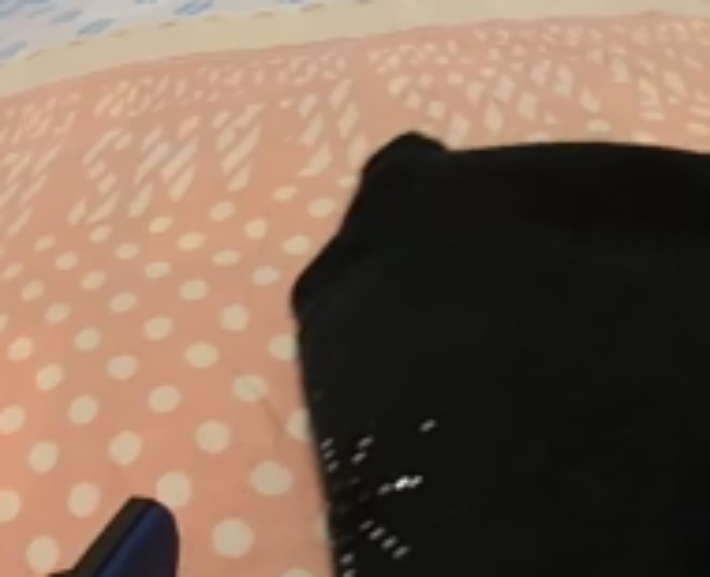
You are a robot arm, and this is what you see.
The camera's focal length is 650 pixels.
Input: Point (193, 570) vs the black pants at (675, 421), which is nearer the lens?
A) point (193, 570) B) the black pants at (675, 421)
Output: B
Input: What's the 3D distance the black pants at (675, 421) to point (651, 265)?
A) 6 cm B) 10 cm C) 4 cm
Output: C
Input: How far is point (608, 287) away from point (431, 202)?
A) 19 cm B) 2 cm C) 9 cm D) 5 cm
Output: D
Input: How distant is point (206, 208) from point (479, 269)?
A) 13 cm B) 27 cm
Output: A
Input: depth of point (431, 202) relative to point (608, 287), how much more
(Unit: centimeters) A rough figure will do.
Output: 2 cm
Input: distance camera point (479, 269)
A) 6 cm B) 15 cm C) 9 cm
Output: B
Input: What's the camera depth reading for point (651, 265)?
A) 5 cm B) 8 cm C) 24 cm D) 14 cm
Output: D
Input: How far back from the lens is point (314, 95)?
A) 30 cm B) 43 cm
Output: A
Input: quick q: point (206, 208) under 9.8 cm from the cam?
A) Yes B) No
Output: B
